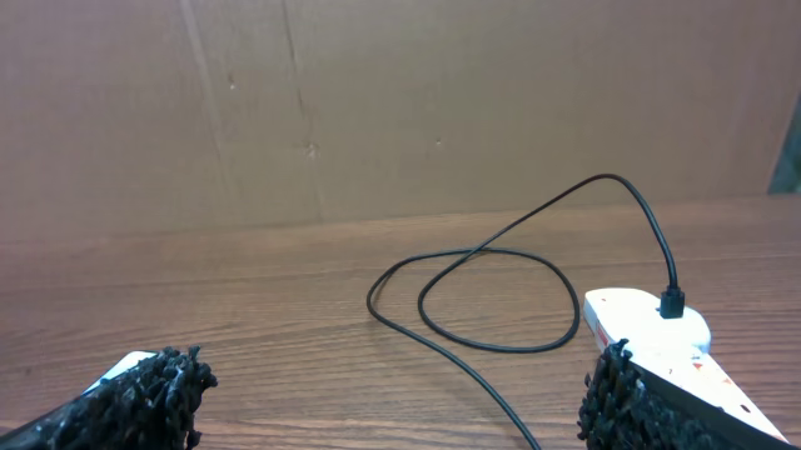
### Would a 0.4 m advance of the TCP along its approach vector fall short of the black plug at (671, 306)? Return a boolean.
false

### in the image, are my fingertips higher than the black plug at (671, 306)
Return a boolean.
false

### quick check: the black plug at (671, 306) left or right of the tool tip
right

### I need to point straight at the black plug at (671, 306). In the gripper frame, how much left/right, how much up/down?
0.195 m right and 0.103 m down

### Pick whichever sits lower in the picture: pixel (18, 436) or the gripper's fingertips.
pixel (18, 436)

